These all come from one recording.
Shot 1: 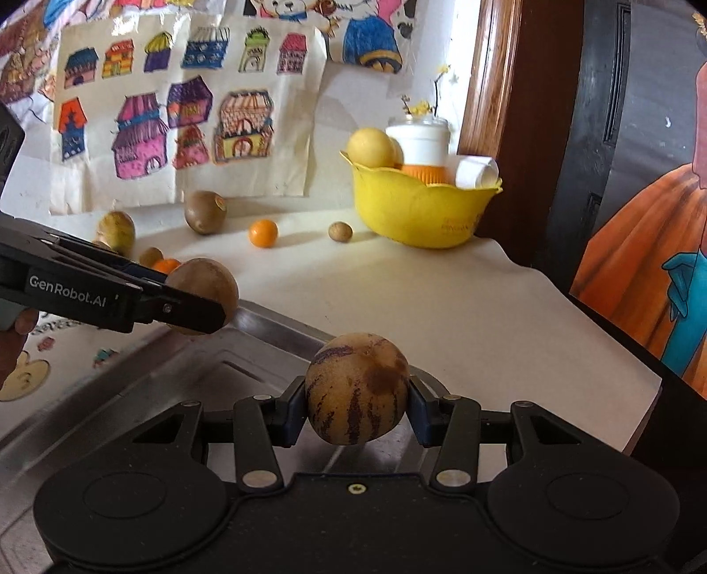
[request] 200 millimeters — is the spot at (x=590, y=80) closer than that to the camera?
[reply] no
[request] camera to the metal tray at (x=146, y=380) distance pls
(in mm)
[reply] 183
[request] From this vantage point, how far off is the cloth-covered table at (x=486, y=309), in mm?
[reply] 313
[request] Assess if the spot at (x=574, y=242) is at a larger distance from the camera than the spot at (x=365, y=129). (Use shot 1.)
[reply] yes
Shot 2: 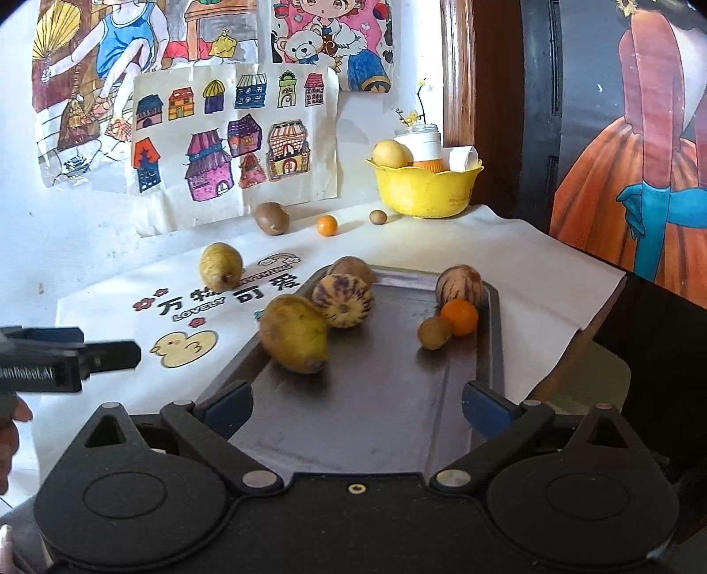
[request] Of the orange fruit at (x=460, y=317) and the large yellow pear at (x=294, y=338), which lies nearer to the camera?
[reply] large yellow pear
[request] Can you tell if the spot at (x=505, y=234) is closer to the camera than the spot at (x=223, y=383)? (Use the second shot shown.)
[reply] no
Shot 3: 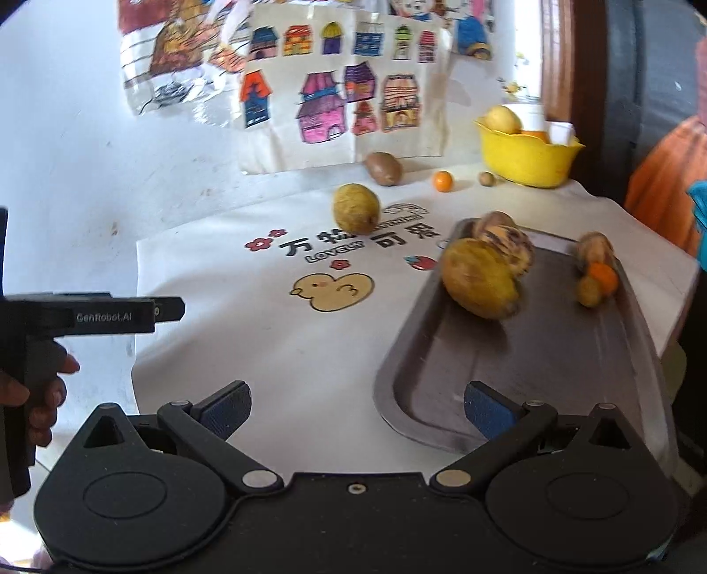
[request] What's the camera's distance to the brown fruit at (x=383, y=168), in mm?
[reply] 480
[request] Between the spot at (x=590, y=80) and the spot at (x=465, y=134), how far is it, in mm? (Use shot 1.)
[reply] 313
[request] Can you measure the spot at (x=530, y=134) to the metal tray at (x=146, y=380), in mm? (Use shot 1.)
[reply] 593
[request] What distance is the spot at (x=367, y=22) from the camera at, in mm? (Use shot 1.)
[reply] 351
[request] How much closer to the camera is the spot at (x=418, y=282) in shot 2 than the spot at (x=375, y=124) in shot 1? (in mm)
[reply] 89
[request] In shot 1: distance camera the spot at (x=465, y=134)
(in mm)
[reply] 447
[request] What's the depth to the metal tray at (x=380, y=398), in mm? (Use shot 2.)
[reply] 234
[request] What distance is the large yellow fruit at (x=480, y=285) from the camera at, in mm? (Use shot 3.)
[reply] 227
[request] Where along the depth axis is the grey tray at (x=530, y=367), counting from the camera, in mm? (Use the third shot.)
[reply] 209
